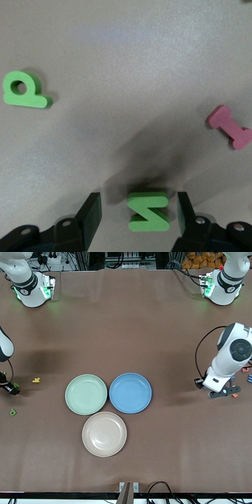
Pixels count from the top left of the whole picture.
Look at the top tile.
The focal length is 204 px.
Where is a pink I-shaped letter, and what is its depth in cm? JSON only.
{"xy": [231, 127], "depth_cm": 14.0}
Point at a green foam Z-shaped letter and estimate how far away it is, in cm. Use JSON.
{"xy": [149, 211], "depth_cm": 15.5}
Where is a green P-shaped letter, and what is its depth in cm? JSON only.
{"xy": [23, 91], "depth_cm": 15.0}
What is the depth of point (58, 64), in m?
0.144
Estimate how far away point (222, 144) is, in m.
0.149
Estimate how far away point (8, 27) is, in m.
0.141
